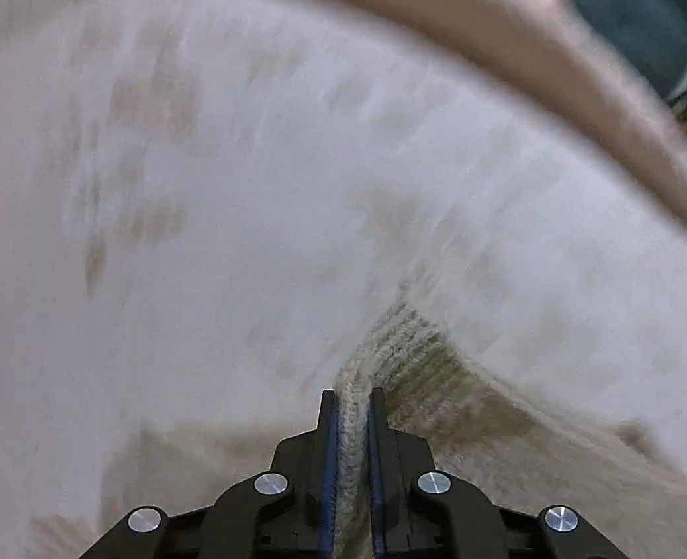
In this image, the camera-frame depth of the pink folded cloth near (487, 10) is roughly 57.7 cm.
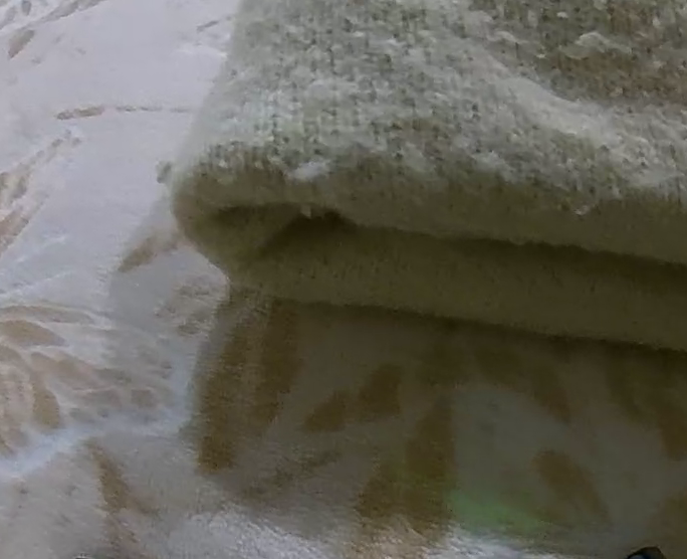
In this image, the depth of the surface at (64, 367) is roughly 12.5 cm.
